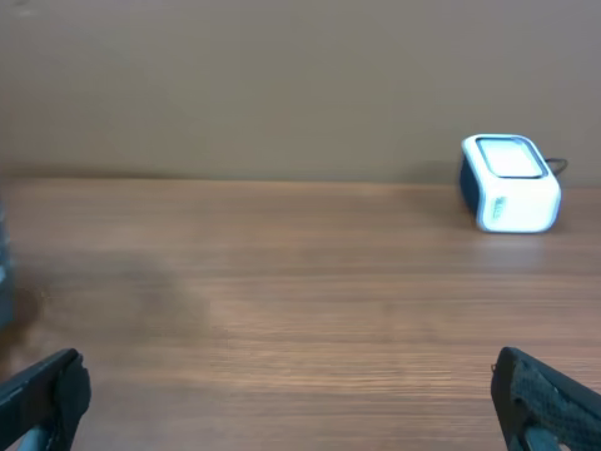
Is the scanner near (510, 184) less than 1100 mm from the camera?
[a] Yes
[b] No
a
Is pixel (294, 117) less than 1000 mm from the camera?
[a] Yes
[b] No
a
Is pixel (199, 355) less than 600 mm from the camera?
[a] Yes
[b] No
a
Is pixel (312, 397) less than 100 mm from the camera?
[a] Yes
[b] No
b
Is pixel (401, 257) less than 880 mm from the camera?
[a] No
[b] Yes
b
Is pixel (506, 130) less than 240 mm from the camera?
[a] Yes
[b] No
b
